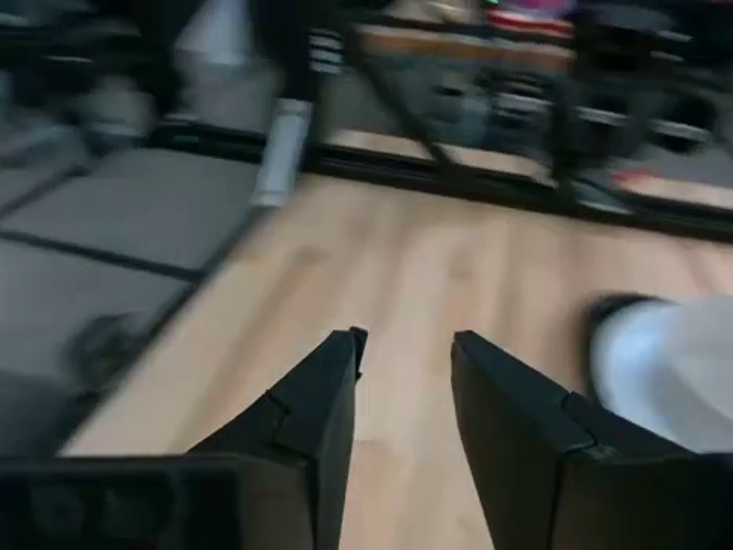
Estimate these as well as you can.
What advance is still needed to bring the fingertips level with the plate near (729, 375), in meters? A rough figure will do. approximately 0.25m
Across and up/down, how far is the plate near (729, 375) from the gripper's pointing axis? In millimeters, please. right 281mm and down 161mm
